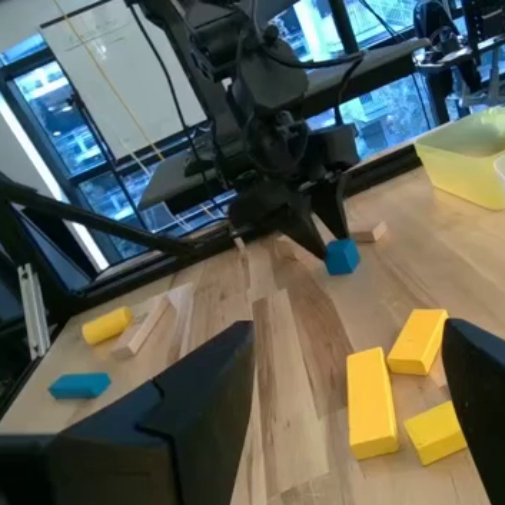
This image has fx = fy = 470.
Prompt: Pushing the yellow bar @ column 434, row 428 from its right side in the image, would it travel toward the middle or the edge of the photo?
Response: the middle

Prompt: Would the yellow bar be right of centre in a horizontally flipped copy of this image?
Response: no

